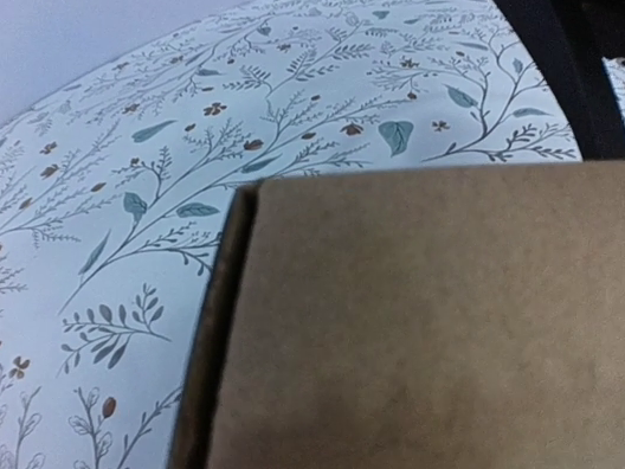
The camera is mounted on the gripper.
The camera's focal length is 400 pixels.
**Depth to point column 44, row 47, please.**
32.9 cm

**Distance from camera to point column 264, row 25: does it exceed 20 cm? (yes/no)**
yes

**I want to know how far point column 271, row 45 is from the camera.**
32.9 cm

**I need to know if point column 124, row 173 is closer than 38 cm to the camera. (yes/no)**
yes

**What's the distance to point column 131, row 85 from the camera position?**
31.9 cm

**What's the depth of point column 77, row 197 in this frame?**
21.3 cm

